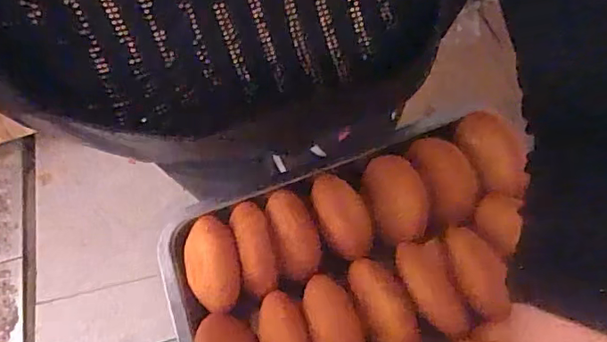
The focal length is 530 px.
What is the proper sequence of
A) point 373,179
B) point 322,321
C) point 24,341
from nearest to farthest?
point 322,321, point 373,179, point 24,341

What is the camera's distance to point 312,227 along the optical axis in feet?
1.492

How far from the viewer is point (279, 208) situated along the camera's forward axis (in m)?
0.460

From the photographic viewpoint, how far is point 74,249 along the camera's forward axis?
137.4 cm

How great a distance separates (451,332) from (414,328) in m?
0.028

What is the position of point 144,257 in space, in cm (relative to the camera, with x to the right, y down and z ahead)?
(-40.7, 22.2, 136.3)

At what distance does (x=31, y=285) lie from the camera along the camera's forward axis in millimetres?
1313

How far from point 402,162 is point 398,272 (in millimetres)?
98

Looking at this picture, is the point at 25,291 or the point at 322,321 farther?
the point at 25,291

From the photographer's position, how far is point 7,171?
144.7cm

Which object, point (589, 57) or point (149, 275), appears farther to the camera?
point (149, 275)

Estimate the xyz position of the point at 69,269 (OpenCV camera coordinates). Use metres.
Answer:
(-0.595, 0.250, 1.350)

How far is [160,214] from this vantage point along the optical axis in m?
1.401

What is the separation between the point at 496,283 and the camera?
419mm

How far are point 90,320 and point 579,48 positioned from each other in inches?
50.17

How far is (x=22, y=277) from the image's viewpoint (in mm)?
1319

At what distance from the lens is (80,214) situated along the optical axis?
1.419 m

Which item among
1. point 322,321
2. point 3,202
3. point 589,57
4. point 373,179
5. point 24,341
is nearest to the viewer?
point 589,57

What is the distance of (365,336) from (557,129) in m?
0.217

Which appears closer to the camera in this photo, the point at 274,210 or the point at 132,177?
the point at 274,210

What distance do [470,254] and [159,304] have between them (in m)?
1.011

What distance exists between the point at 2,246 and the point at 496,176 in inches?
51.81

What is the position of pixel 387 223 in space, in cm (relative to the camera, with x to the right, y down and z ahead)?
(7.4, 4.7, 47.3)
